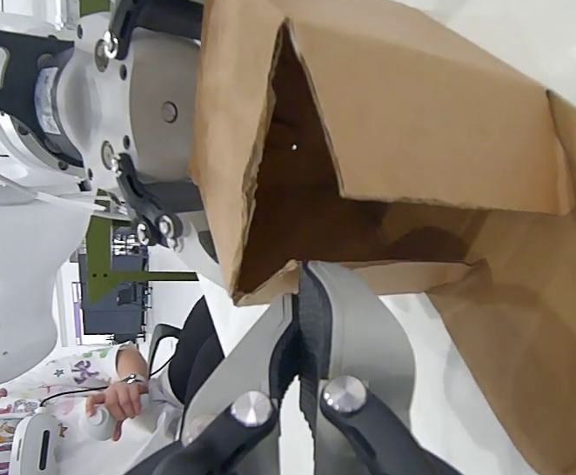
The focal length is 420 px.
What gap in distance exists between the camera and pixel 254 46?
0.101 m

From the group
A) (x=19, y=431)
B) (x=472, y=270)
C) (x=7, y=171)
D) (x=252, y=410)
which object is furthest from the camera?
(x=19, y=431)

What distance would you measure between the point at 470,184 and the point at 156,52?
0.133 meters

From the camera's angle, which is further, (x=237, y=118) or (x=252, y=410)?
(x=237, y=118)

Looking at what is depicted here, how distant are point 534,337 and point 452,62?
0.252 ft

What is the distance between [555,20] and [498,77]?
2.8 centimetres

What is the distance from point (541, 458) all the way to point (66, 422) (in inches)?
37.80

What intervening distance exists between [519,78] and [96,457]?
94.7 centimetres

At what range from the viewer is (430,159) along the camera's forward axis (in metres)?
0.088

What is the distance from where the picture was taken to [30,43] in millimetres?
202

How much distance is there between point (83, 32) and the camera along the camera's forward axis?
18.4 cm

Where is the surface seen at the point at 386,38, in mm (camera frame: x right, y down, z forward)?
(21, -43, 93)

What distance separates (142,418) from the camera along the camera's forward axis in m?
0.841

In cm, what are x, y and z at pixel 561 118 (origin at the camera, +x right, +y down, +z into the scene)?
(7.2, -3.2, 10.7)

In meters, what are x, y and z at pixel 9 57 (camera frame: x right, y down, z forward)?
(-0.127, -0.082, 0.199)

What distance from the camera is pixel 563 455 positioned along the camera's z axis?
0.099 m

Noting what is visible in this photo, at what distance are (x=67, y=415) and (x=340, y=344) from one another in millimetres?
958

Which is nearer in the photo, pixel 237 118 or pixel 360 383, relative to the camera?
pixel 360 383

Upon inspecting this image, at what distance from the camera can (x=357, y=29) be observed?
0.302 ft

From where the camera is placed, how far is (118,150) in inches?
6.99

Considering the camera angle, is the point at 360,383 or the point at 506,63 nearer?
the point at 360,383

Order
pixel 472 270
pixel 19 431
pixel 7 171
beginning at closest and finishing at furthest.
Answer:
1. pixel 472 270
2. pixel 7 171
3. pixel 19 431

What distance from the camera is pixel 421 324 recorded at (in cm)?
16.1
